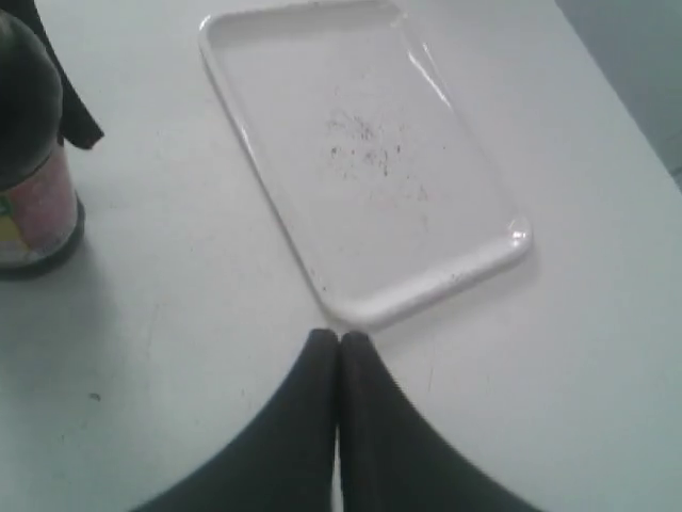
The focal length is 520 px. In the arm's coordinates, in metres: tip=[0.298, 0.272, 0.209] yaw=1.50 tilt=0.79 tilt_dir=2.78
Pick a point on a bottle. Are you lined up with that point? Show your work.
Bottle: pixel (41, 210)
Where the gripper would land if lowered vertically: (227, 421)
Error right in the image ~ -0.094 m
Error up in the image ~ 0.075 m
Image right, in the arm's axes = (cos(yaw), sin(yaw)) = (cos(1.50), sin(1.50)) = (0.071, 0.997)
Image up, in the arm's axes = (-sin(yaw), cos(yaw)) = (-0.997, 0.071)
Move = error right * image right + error up * image up = -0.094 * (0.071, 0.997) + 0.075 * (-0.997, 0.071) = (-0.081, -0.088) m
New position = tip + move = (0.298, 0.272) + (-0.081, -0.088) = (0.217, 0.184) m
Length of the move = sqrt((-0.081)**2 + (-0.088)**2) = 0.120 m
Lined up (within 0.02 m)? 0.120 >= 0.02, so no
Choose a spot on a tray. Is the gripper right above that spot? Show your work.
Tray: pixel (396, 210)
Where the gripper would land if lowered vertically: (227, 421)
Error right in the image ~ 0.110 m
Error up in the image ~ 0.150 m
Image right, in the arm's axes = (cos(yaw), sin(yaw)) = (cos(1.50), sin(1.50)) = (0.071, 0.997)
Image up, in the arm's axes = (-sin(yaw), cos(yaw)) = (-0.997, 0.071)
Move = error right * image right + error up * image up = 0.110 * (0.071, 0.997) + 0.150 * (-0.997, 0.071) = (-0.142, 0.120) m
New position = tip + move = (0.298, 0.272) + (-0.142, 0.120) = (0.156, 0.392) m
Length of the move = sqrt((-0.142)**2 + 0.120**2) = 0.186 m
Lined up (within 0.02 m)? 0.186 >= 0.02, so no
